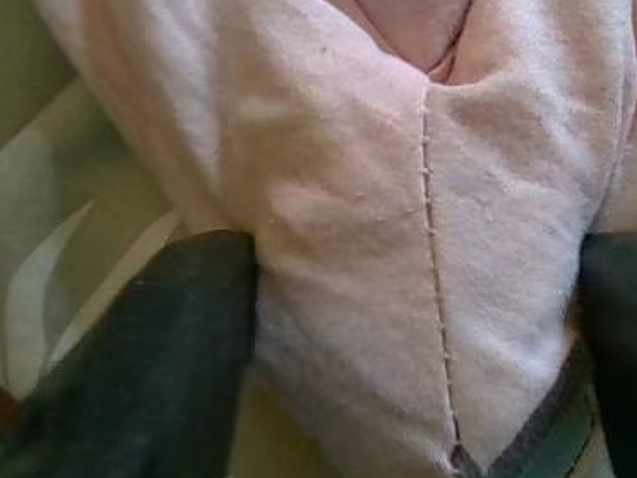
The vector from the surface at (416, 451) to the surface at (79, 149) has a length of 72 millimeters.
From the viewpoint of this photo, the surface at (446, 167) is 85 millimeters away.
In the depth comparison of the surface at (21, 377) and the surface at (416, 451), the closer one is the surface at (416, 451).
